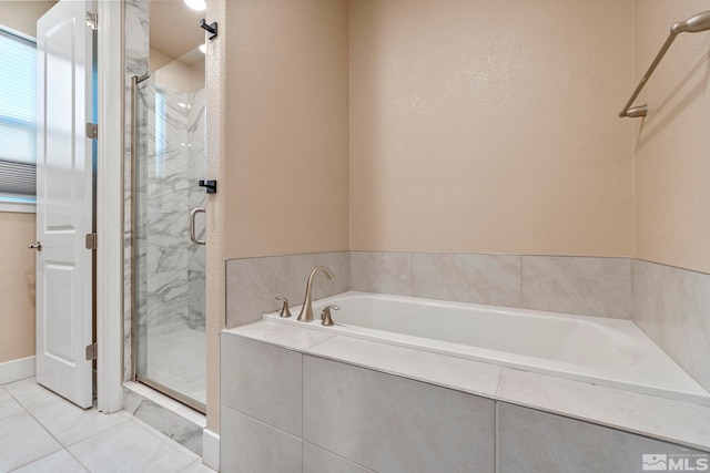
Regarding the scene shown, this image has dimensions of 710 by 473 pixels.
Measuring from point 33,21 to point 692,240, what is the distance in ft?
12.3

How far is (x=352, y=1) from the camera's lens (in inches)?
79.3

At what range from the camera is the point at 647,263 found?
115 centimetres

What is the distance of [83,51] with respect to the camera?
1682 millimetres

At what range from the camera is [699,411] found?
67cm

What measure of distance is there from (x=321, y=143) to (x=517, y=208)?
44.1 inches

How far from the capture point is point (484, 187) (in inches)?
63.7

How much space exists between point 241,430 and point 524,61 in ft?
6.78

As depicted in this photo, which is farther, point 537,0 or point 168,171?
point 168,171

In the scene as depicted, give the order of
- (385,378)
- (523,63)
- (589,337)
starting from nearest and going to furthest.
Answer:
1. (385,378)
2. (589,337)
3. (523,63)

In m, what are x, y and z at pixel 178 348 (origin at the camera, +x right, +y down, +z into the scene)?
(-1.15, 0.73, 1.99)

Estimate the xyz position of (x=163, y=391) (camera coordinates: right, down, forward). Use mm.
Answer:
(-1011, 821, 1623)

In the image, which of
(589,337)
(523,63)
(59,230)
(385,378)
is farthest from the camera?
(59,230)

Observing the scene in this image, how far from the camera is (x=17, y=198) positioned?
2064mm

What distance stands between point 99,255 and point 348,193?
4.74 feet

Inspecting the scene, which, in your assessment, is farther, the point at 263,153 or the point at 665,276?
the point at 263,153

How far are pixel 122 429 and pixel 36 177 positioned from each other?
6.02 ft

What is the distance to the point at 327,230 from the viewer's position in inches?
72.9

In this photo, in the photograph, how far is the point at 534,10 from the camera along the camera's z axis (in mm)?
1480

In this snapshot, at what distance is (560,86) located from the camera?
143 centimetres

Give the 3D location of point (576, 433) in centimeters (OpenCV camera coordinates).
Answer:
(47, 42, 65)

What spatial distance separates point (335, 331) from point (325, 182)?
95cm

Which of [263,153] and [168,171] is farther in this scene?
[168,171]
